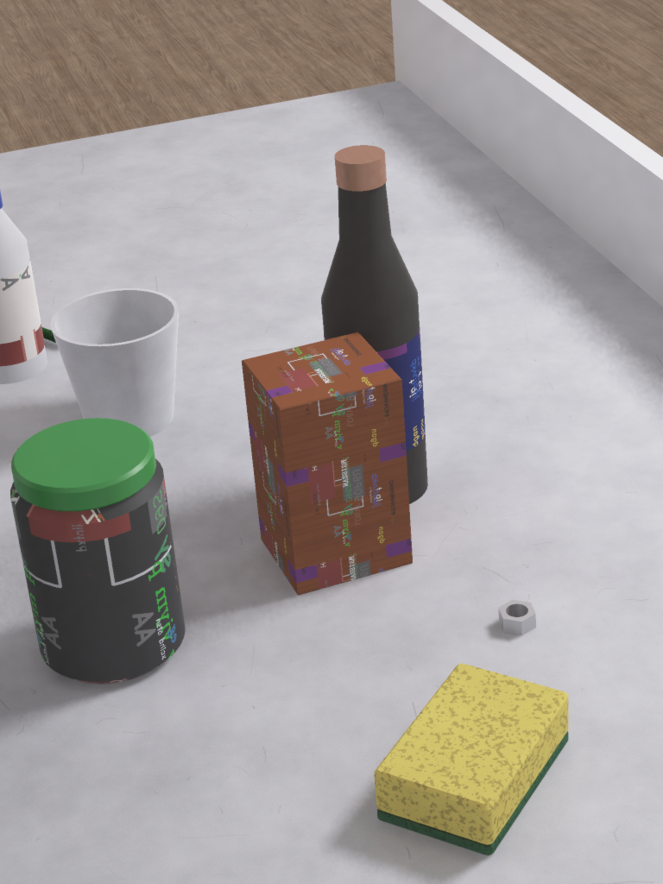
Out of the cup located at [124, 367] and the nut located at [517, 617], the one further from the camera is the cup.
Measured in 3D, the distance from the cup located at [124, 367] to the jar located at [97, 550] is 27.0 cm.
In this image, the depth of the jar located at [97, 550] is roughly 97.1 cm.
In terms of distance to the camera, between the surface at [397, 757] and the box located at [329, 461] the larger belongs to the box located at [329, 461].
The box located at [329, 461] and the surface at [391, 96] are 85.6 cm apart.
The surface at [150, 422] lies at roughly 125.5 cm from the camera.
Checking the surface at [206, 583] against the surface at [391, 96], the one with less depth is the surface at [206, 583].
